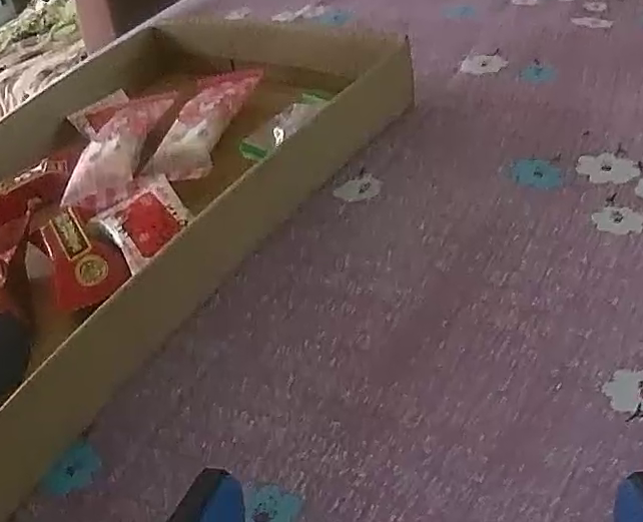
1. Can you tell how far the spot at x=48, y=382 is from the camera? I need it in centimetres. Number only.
16.7
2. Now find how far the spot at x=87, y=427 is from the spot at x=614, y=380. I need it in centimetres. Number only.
16.8
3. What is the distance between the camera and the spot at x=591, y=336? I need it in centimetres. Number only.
17.6
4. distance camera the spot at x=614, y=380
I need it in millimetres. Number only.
163
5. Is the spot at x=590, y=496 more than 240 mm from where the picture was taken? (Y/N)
N
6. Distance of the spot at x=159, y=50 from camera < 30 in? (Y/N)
Y
